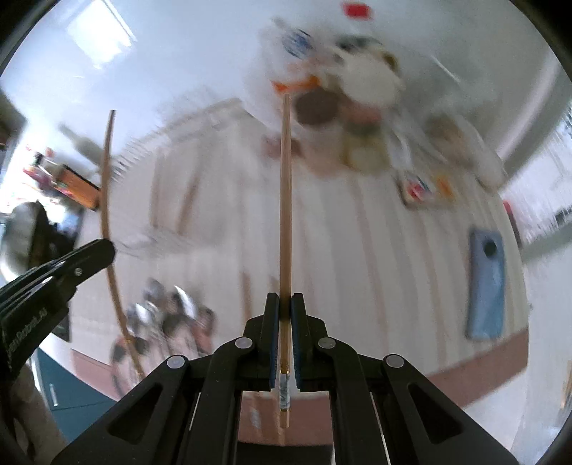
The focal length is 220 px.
Relative to the camera, the spot at [250, 233] sits at a depth of 31 cm.
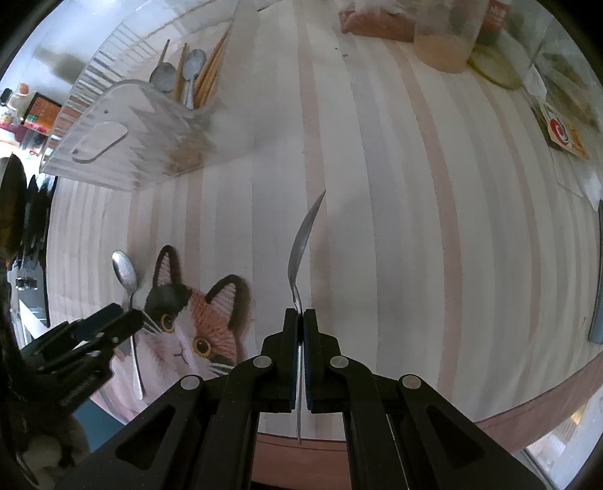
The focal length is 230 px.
Relative to the camera, the spot at [365, 113] sits at a depth of 14 cm.
